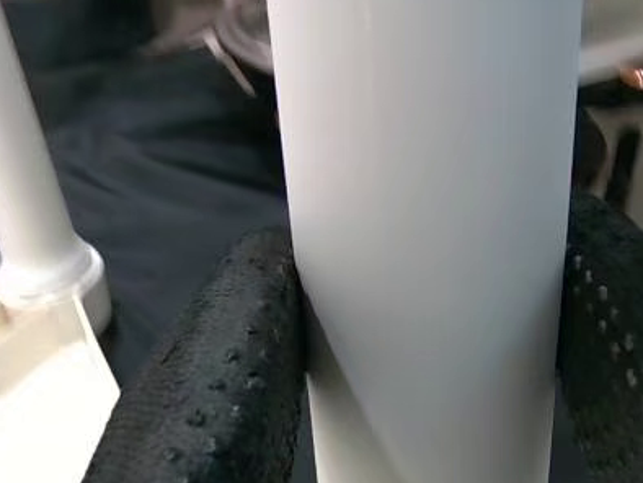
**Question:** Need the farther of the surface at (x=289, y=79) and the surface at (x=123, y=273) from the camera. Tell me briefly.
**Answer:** The surface at (x=123, y=273) is further.

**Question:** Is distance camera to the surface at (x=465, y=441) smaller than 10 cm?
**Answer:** yes

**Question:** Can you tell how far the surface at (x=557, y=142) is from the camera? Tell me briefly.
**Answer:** Depth: 7.2 cm.

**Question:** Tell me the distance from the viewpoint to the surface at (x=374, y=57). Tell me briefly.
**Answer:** It's roughly 6.7 cm from the lens.

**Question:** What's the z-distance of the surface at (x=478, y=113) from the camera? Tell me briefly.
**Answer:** 6.7 cm.

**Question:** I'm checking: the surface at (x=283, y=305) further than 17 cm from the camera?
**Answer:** no

